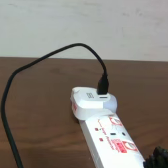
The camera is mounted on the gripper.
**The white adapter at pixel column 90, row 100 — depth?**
Looks like 37.2 centimetres.

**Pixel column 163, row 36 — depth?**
Looks like 67.2 centimetres.

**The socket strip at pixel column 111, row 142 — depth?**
Looks like 31.4 centimetres.

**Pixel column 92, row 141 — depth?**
Looks like 31.7 centimetres.

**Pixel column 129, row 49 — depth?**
Looks like 66.7 centimetres.

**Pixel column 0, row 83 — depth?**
Looks like 45.4 centimetres.

